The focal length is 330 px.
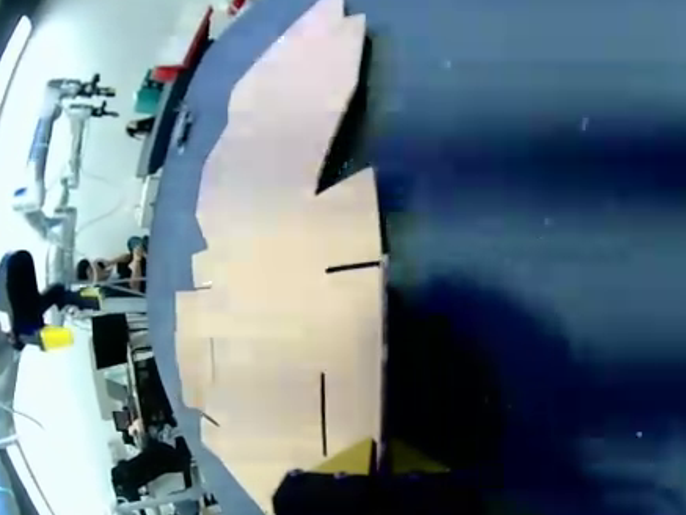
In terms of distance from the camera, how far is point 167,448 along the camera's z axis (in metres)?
2.170

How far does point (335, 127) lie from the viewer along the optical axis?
168 millimetres

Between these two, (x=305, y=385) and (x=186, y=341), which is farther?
(x=186, y=341)

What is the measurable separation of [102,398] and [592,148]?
3932 mm

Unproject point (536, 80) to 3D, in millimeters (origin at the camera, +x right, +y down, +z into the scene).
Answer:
(67, -69, 93)

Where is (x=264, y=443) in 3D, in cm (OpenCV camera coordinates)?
(-5.7, 12.5, 19.6)

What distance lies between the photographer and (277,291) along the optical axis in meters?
0.195

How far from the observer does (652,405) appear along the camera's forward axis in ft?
0.175

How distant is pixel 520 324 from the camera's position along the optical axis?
91mm

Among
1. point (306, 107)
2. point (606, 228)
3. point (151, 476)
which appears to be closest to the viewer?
point (606, 228)

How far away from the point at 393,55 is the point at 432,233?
10.3cm

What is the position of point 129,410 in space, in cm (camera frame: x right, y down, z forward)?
(-217.9, 137.9, 250.2)

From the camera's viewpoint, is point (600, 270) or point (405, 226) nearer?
point (600, 270)

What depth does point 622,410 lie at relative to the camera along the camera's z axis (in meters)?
0.060

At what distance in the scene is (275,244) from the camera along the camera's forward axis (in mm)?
201

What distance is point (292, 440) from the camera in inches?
6.62

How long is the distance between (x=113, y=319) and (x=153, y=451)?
1215 mm

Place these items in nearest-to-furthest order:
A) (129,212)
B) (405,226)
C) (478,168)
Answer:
(478,168) → (405,226) → (129,212)

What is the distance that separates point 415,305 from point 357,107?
11.0cm

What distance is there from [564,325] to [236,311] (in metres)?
0.220

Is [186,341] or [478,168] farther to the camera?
[186,341]

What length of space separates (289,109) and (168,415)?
9.985 ft

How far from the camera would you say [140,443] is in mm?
2096
